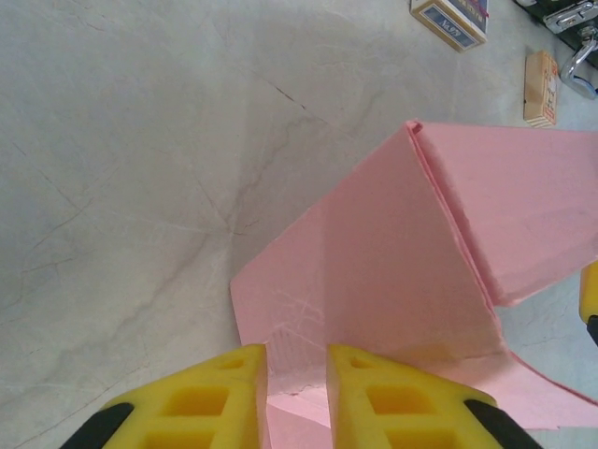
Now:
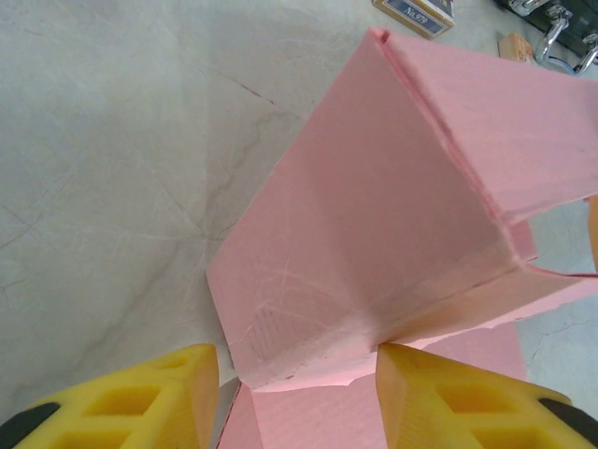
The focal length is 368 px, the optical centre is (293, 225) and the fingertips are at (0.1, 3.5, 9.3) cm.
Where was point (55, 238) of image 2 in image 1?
[101, 223]
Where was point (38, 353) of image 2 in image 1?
[81, 323]
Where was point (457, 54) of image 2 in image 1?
[482, 136]
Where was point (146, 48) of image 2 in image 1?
[194, 47]
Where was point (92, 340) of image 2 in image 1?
[126, 315]
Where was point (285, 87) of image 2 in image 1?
[317, 92]
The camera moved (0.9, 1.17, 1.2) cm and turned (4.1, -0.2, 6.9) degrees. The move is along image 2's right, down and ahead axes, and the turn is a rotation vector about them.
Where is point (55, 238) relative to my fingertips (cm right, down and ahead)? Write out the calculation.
In image 1: (101, 223)
Lens distortion: small
Corrected for the turn = (101, 223) rotated by (-4.1, 0.2, -6.9) degrees = (105, 272)
Parallax in x = 105 - 55 = 50 px
Pixels from centre = 105 - 293 = -188 px
Depth = (focal length * move right - pixels from centre * move ahead) / parallax = (368 * 0.9 - (-188) * 1.2) / 50 = (331.2 - (-225.6)) / 50 = 556.8 / 50 = 11.1 cm
Right of the camera = (x - centre x) * depth / focal length = (55 - 293) * 11.1 / 368 = -7.2 cm
Down from the camera = (y - centre y) * depth / focal length = (238 - 225) * 11.1 / 368 = 0.4 cm
Offset = (right, down, depth) - fingertips = (-7.2, 0.4, 11.1) - (0.1, 3.5, 9.3) = (-7.3, -3.1, 1.8) cm
Would the fingertips close on that exact spot? no
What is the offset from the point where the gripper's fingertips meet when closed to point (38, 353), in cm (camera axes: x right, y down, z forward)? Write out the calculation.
In image 1: (81, 323)
Lens distortion: small
Corrected for the turn = (81, 323) rotated by (-4.1, 0.2, -6.9) degrees = (93, 377)
Parallax in x = 93 - 38 = 55 px
Pixels from centre = 93 - 293 = -200 px
Depth = (focal length * move right - pixels from centre * move ahead) / parallax = (368 * 0.9 - (-200) * 1.2) / 55 = (331.2 - (-240)) / 55 = 571.2 / 55 = 10.4 cm
Right of the camera = (x - centre x) * depth / focal length = (38 - 293) * 10.4 / 368 = -7.2 cm
Down from the camera = (y - centre y) * depth / focal length = (353 - 225) * 10.4 / 368 = 3.6 cm
Offset = (right, down, depth) - fingertips = (-7.2, 3.6, 10.4) - (0.1, 3.5, 9.3) = (-7.3, 0.1, 1.1) cm
Would the fingertips close on that exact spot? no
